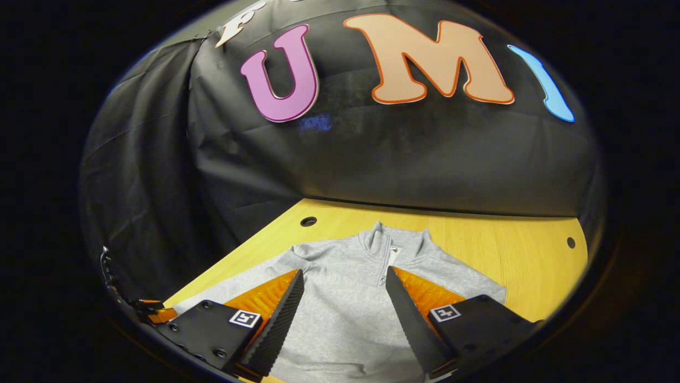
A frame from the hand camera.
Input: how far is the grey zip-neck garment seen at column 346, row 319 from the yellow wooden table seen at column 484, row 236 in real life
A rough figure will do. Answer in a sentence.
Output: They're about 36 cm apart.
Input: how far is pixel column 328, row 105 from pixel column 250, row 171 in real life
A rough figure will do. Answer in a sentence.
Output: They're about 39 cm apart.
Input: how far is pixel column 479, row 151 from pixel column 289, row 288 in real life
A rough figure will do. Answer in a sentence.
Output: They're about 45 cm apart.
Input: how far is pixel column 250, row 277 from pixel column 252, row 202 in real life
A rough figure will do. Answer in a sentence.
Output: They're about 39 cm apart.
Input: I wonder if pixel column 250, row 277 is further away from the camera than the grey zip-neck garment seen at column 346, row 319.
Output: yes
